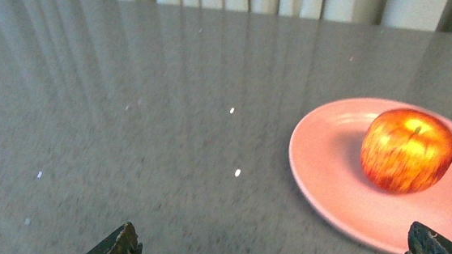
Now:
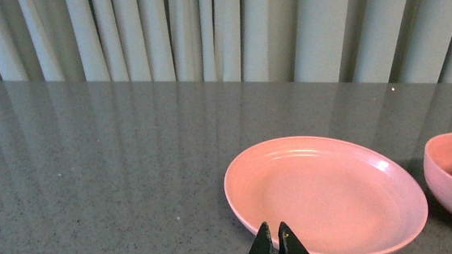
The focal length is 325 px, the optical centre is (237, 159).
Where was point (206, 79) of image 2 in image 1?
[281, 13]
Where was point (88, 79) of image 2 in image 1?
[159, 1]
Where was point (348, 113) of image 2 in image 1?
[440, 74]
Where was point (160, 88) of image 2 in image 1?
[231, 19]
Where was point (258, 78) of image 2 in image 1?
[340, 17]
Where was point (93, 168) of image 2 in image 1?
[159, 105]
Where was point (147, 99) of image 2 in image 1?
[217, 31]
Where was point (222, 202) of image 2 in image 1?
[283, 163]
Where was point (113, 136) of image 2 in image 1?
[179, 71]
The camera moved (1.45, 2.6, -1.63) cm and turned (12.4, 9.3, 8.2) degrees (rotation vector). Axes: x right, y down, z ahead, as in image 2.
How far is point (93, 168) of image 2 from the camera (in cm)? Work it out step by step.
In image 1: (159, 105)
Lens distortion: small
Corrected for the turn = (159, 105) rotated by (-12.4, -9.3, -8.2) degrees = (99, 191)
Disparity in y = 191 − 168 = 23 px
Pixels from centre = 191 − 159 = 32 px
Depth = (focal length × move down − pixels from centre × move ahead) / disparity = (325 × 2.6 − 32 × (-1.63)) / 23 = (845 − (-52.16)) / 23 = 897.16 / 23 = 39.0 cm
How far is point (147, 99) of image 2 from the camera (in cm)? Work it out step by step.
In image 1: (217, 31)
Lens distortion: small
Corrected for the turn = (217, 31) rotated by (-12.4, -9.3, -8.2) degrees = (153, 112)
Disparity in y = 112 − 99 = 13 px
Pixels from centre = 112 − 159 = -47 px
Depth = (focal length × move down − pixels from centre × move ahead) / disparity = (325 × 2.6 − (-47) × (-1.63)) / 13 = (845 − 76.61) / 13 = 768.39 / 13 = 59.1 cm
